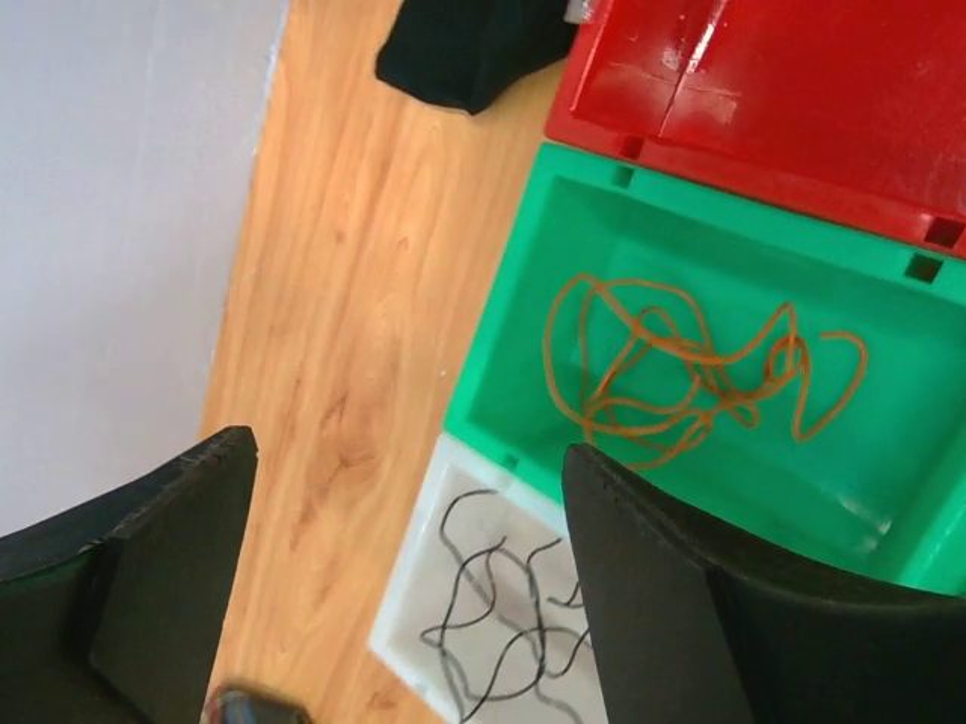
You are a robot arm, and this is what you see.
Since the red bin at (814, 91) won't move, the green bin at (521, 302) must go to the right in the image to meet it.
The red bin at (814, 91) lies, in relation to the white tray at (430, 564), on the right side of it in the image.
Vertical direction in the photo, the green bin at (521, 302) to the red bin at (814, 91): up.
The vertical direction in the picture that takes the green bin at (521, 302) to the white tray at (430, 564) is down.
